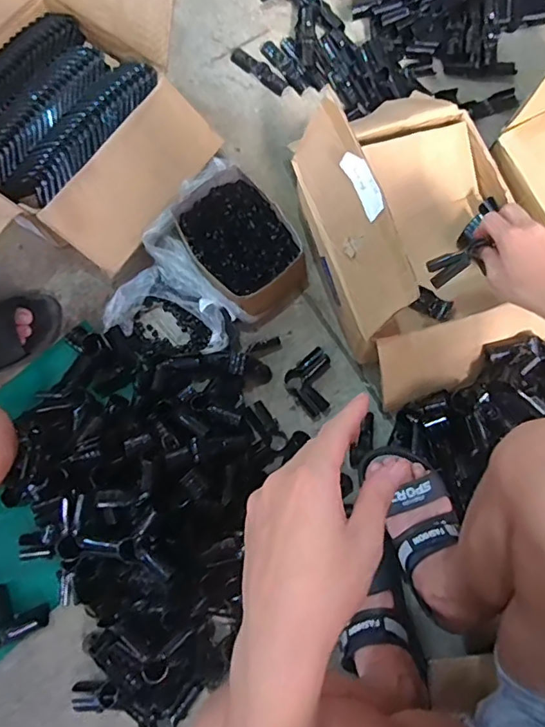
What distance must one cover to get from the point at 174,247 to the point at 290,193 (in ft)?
0.774

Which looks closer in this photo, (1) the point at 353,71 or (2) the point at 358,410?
(2) the point at 358,410

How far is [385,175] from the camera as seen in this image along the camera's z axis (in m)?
0.731

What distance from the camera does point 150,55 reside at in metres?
0.793

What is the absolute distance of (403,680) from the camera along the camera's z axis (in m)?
0.631

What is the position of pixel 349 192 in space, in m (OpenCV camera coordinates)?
(0.100, -0.224, 0.651)

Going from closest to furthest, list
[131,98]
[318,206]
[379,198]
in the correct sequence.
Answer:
[379,198] → [318,206] → [131,98]

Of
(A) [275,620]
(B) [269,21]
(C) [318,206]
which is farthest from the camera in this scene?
(B) [269,21]

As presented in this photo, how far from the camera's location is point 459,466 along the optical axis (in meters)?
0.745

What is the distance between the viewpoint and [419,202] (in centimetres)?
75.8

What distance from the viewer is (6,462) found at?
51.1cm

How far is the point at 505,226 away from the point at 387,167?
24.3 cm

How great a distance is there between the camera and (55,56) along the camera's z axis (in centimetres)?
84.2

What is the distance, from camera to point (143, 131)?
0.786 meters

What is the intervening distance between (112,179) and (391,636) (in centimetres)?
75.2

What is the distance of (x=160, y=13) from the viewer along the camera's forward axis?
0.742 metres

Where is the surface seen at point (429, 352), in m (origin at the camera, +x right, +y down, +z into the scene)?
(0.219, -0.017, 0.706)

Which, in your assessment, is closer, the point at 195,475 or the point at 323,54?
the point at 195,475

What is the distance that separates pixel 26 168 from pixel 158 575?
2.091ft

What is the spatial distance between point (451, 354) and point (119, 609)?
566mm

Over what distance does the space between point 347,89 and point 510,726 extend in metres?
0.938

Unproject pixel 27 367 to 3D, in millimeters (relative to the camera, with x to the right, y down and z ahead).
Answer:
(-401, 3, 851)

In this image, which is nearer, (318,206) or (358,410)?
(358,410)
